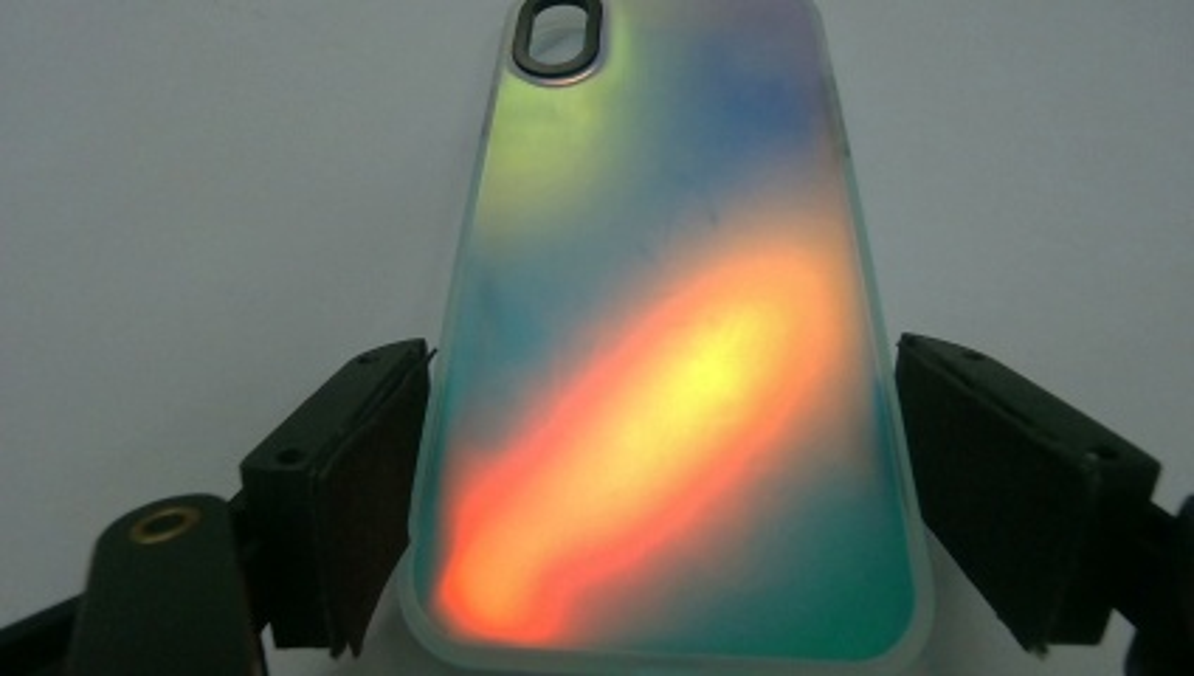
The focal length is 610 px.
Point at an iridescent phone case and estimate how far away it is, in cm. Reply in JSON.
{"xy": [665, 522], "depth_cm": 8.0}
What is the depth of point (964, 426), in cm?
7.5
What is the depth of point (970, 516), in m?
0.07
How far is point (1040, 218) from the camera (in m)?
0.12
